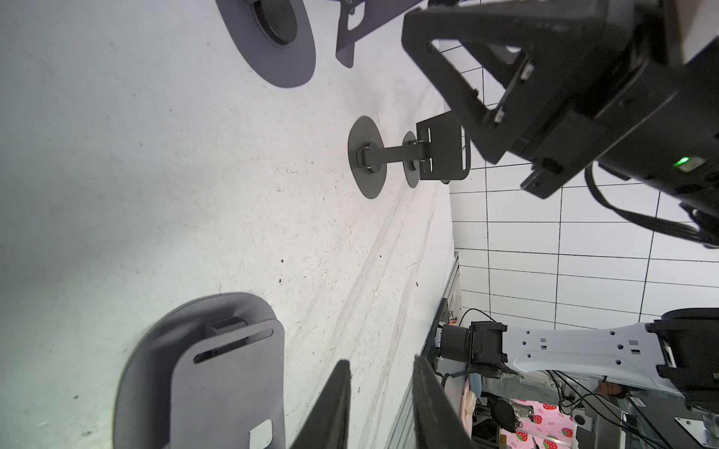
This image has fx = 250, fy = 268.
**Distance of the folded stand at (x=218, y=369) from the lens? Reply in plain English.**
Roughly 12.5cm.

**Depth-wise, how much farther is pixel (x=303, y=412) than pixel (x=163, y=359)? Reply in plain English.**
8.6cm.

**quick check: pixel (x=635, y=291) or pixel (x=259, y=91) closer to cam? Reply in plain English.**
It's pixel (x=259, y=91).

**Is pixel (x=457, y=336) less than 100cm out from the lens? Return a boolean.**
true

